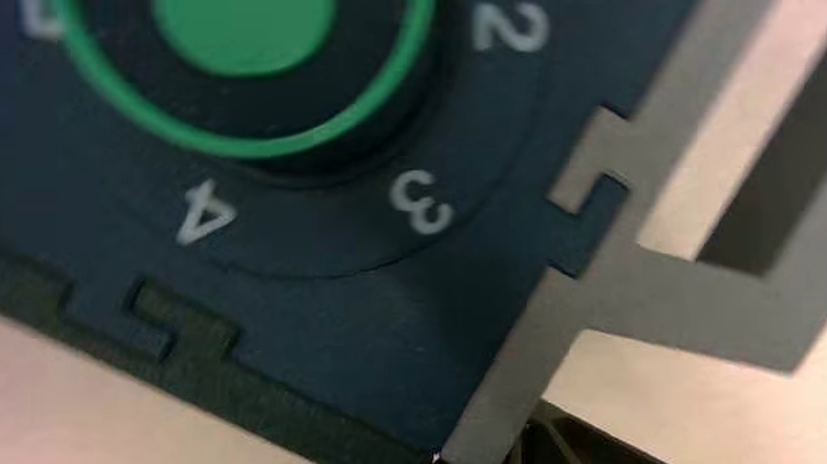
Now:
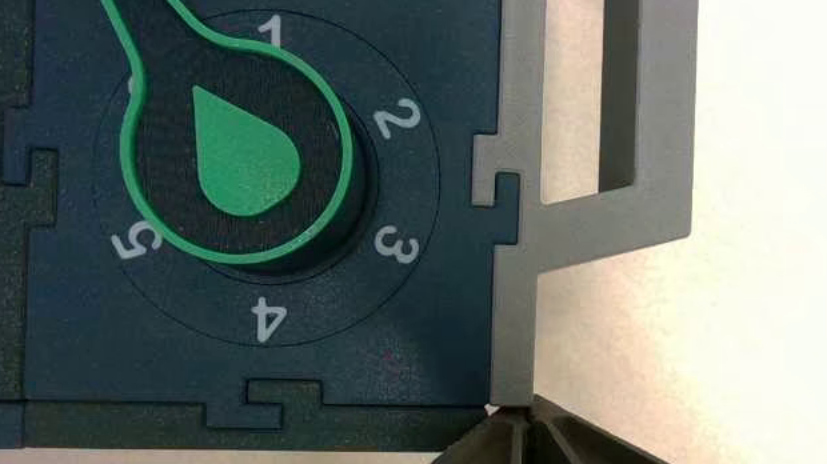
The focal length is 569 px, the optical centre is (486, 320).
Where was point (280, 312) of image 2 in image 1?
moved
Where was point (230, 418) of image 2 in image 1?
moved
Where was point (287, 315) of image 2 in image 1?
moved
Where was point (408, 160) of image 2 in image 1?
moved
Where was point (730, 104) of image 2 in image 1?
out of view
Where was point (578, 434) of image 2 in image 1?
on the gripper
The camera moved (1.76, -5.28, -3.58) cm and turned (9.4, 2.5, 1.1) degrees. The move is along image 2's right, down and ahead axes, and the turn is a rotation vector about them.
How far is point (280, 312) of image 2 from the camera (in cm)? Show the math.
In image 1: it moved, so can't triangulate
Depth: about 12.1 cm
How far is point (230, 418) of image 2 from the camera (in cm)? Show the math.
In image 1: it moved, so can't triangulate
Depth: about 12.1 cm
